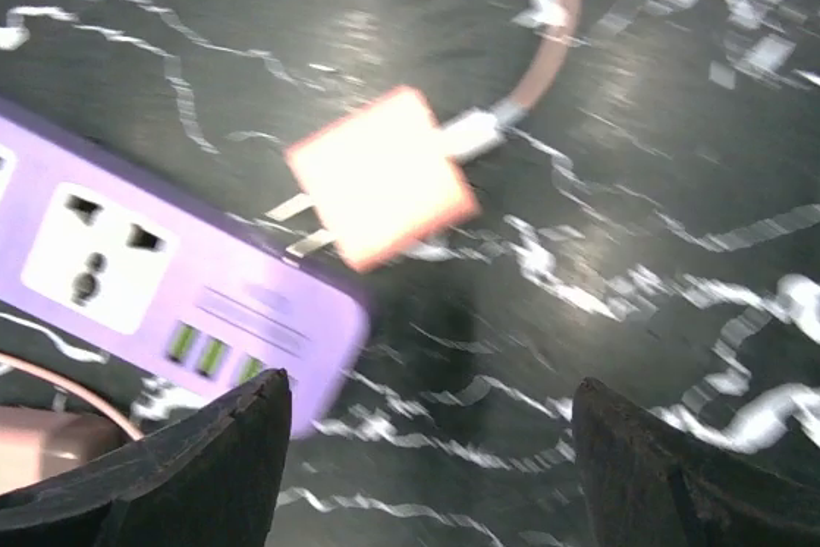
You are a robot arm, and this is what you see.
### How deep is the orange plug at (379, 175) relative to the fingertips, in the gripper's pointing direction?
Options: 6.8 cm | 4.7 cm
6.8 cm

### Should the TCP slide left or right to align with the orange plug at (379, 175)?
Options: right | left
left

